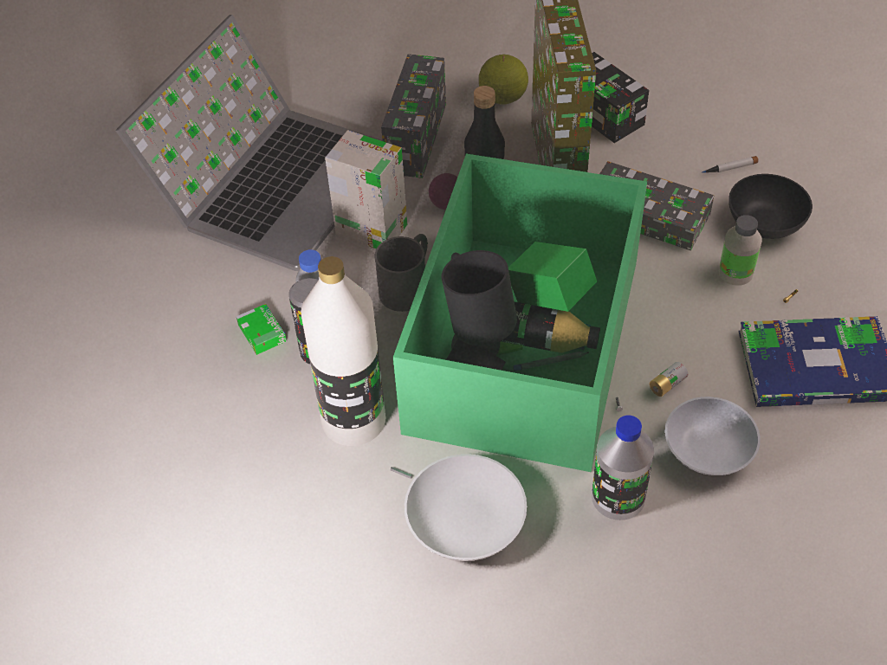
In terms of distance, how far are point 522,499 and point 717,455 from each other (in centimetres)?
27.5

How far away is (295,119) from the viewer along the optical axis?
2.06m

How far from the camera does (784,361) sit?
169.6cm

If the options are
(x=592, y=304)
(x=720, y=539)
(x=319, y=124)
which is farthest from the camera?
(x=319, y=124)

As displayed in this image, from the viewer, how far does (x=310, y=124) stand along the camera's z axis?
6.725ft

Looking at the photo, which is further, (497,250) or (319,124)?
(319,124)

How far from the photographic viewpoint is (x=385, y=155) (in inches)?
69.92

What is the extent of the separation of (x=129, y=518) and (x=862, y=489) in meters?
0.95

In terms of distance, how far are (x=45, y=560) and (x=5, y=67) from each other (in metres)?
1.02

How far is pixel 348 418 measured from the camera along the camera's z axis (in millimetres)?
1604

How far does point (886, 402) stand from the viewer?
1.67 metres

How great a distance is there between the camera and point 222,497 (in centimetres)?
160.8

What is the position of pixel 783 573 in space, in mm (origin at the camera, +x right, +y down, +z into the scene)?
(418, 297, 1514)

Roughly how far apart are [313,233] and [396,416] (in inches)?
14.39

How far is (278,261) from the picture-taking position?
1857 millimetres

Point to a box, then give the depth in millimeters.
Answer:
[552,275], 1603 millimeters

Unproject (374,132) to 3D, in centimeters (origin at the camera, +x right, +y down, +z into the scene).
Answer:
(-11.5, -33.3, 204.9)

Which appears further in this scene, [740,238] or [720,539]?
[740,238]
